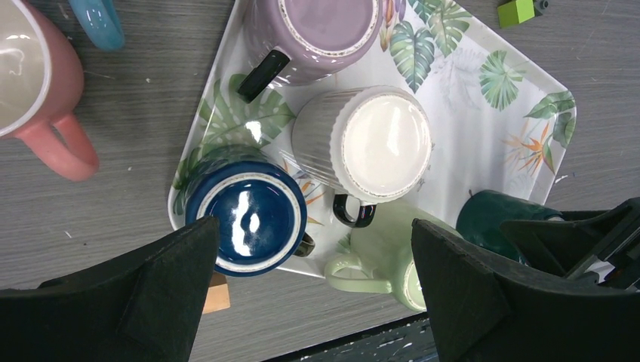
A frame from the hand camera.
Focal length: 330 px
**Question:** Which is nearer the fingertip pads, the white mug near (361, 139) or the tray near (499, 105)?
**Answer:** the white mug

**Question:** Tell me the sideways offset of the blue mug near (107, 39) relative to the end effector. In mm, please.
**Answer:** 113mm to the left

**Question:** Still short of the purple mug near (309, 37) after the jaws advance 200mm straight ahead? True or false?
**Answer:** false

